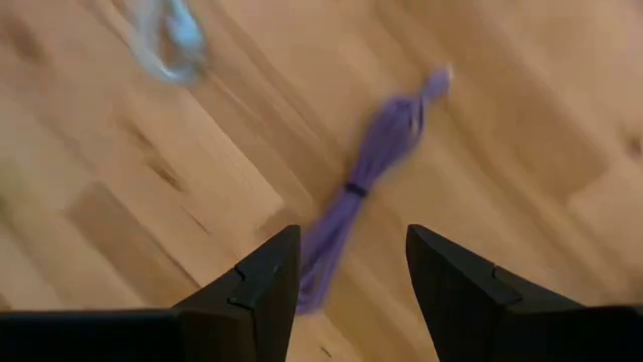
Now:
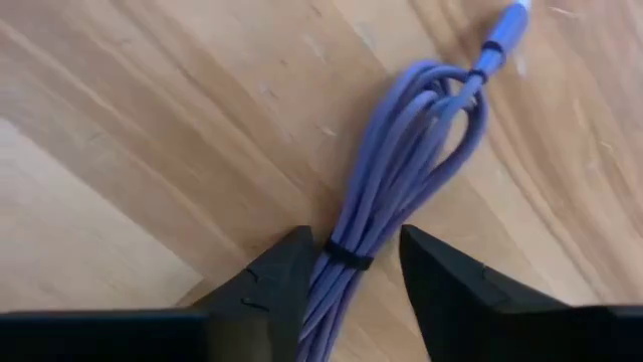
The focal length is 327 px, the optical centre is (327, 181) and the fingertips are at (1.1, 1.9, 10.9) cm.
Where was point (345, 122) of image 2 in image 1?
[356, 122]
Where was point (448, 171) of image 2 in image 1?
[410, 147]
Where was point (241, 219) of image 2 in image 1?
[306, 170]
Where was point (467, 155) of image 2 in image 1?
[419, 140]
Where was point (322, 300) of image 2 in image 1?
[335, 221]
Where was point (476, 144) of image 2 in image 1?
[423, 133]
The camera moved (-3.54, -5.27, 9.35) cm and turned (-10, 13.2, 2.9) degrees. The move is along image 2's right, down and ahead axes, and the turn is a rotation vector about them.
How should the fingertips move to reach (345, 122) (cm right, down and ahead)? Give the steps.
Same point in image 1: (356, 122)
Lens distortion: small
With the camera's turn undone = (356, 122) rotated by (10, -13.2, -2.9) degrees = (275, 60)
Shift in x = 275 - 345 = -70 px
Pixels from centre = 275 - 327 = -52 px
Depth = (focal length × move right - pixels from centre × move ahead) / shift = (327 × (-3.54) - (-52) × 9.35) / (-70) = (-1157.58 - (-486.2)) / (-70) = -671.38 / (-70) = 9.6 cm
Right of the camera = (x - centre x) × depth / focal length = (345 - 327) × 9.6 / 327 = 0.5 cm
Down from the camera = (y - centre y) × depth / focal length = (122 - 181) × 9.6 / 327 = -1.7 cm
Offset = (right, down, depth) - fingertips = (0.5, -1.7, 9.6) - (1.1, 1.9, 10.9) = (-0.6, -3.6, -1.3) cm
Would closing now pinch that exact spot? no
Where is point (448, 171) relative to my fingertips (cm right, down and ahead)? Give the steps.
Same point in image 1: (410, 147)
Lens distortion: small
With the camera's turn undone = (410, 147) rotated by (10, -13.2, -2.9) degrees = (331, 87)
Shift in x = 331 - 448 = -117 px
Pixels from centre = 331 - 327 = 4 px
Depth = (focal length × move right - pixels from centre × move ahead) / shift = (327 × (-3.54) - 4 × 9.35) / (-117) = (-1157.58 - 37.4) / (-117) = -1194.98 / (-117) = 10.2 cm
Right of the camera = (x - centre x) × depth / focal length = (448 - 327) × 10.2 / 327 = 3.8 cm
Down from the camera = (y - centre y) × depth / focal length = (171 - 181) × 10.2 / 327 = -0.3 cm
Offset = (right, down, depth) - fingertips = (3.8, -0.3, 10.2) - (1.1, 1.9, 10.9) = (2.7, -2.2, -0.7) cm
Would closing now pinch that exact spot? no
